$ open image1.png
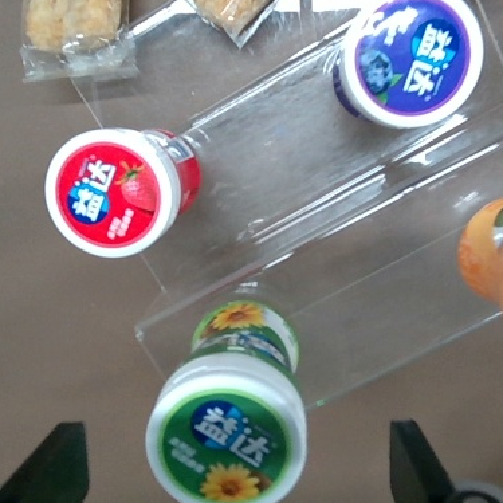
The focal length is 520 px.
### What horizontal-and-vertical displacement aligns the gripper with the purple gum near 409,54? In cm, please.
You'd go 6.1 centimeters right and 12.2 centimeters up.

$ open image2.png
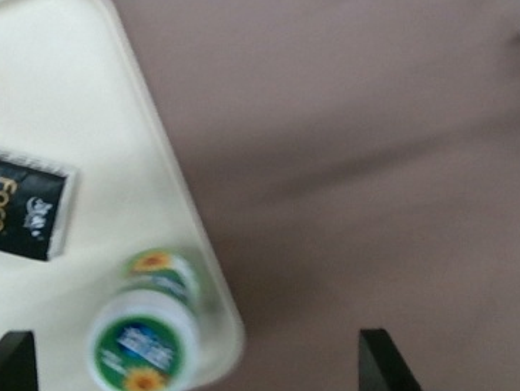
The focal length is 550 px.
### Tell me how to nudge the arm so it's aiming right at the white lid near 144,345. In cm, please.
It needs 3.3 centimeters left and 4.8 centimeters down.

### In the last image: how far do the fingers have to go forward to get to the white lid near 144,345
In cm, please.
8.7 centimeters in the pointing direction.

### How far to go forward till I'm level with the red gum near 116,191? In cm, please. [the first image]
Roughly 7.0 centimeters.

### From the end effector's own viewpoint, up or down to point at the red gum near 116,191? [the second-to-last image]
Head up to aim at the red gum near 116,191.

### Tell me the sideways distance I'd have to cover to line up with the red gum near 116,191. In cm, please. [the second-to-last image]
Looks like 5.7 centimeters left.

